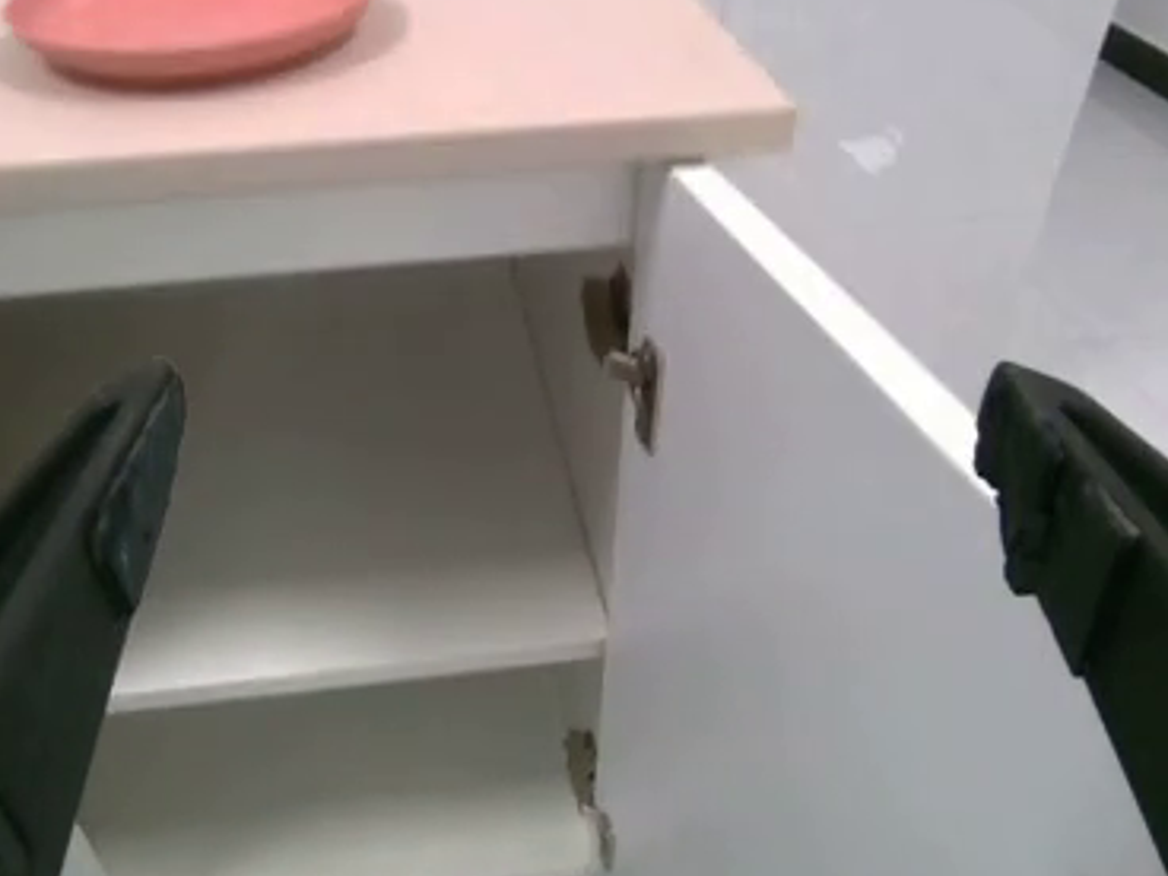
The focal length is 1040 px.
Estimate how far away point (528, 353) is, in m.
0.851
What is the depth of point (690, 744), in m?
0.516
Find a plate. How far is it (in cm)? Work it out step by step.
Pixel: (198, 11)
Edges: (8, 24), (369, 1)
Span in the image = sqrt((369 - 8)^2 + (24 - 1)^2) = 362 px
True span ≈ 16.1 cm
Distance from the camera = focal length * true span / span in the image = 1040 * 16.1 / 362 = 46.3 cm
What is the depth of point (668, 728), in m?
0.547
